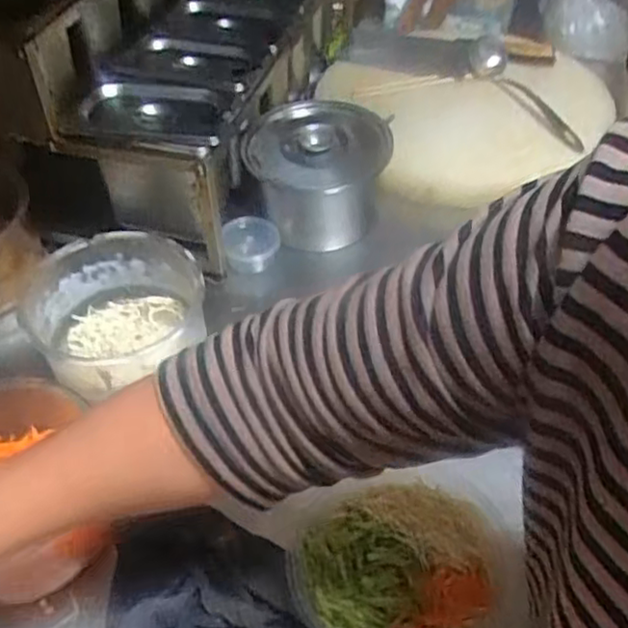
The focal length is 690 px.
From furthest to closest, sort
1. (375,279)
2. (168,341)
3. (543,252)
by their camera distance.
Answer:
(168,341)
(375,279)
(543,252)

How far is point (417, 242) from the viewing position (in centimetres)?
92.0

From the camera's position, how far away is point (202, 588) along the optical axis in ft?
1.69

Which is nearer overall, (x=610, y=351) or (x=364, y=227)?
(x=610, y=351)

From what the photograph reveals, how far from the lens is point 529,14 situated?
2.16m

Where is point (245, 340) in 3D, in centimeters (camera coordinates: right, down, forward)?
(-3.6, 1.4, 35.9)

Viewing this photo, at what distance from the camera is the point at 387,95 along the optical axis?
1.01 metres

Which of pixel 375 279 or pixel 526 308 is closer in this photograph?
pixel 526 308

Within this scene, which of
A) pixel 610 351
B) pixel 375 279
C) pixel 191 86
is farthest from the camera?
pixel 191 86

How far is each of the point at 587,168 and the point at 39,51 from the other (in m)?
0.63

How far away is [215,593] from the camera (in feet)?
1.69

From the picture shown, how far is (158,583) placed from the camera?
52.3 cm

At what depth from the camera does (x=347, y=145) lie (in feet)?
2.67

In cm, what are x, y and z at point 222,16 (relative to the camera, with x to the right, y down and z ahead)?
(-12.5, -40.5, 97.4)

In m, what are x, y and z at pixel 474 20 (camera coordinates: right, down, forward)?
(0.294, -0.534, 1.307)

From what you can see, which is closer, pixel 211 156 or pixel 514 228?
pixel 514 228

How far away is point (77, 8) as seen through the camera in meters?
0.75

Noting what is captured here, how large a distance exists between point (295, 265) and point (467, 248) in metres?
0.56

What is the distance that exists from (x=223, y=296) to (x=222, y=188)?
0.12 m

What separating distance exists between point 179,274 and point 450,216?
0.38m

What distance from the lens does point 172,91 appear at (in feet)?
2.66

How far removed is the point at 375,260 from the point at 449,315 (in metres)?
0.61

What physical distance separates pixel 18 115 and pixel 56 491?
0.60 metres
